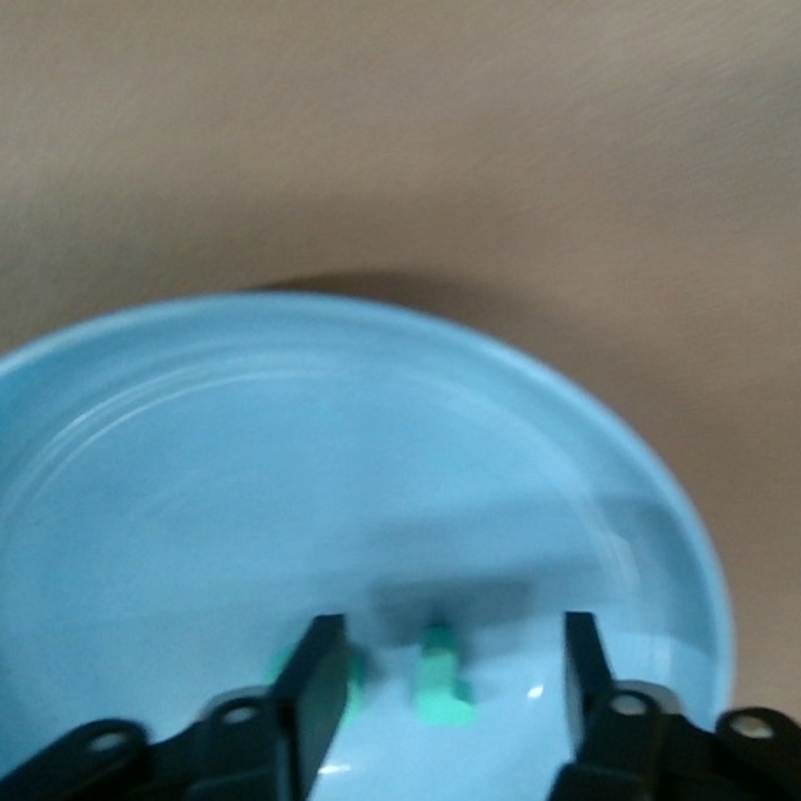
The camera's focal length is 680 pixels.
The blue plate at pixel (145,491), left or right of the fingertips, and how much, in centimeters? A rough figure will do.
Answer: Probably 7 cm left.
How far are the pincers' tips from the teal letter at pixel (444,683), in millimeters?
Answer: About 11 mm.
